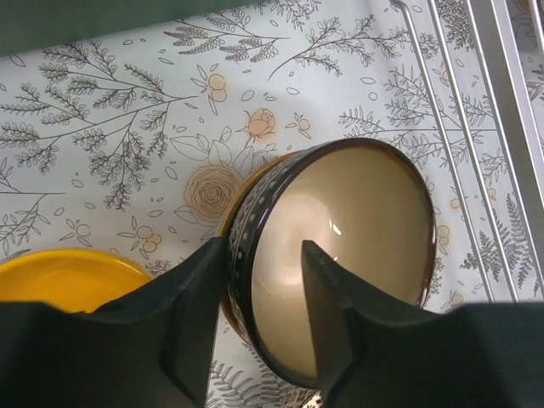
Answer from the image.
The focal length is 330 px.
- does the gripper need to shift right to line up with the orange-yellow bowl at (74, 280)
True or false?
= False
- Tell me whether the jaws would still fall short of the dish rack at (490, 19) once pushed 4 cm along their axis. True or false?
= True
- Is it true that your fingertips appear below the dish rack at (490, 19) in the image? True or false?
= True
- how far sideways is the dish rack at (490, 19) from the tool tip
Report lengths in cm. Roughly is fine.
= 10 to the right
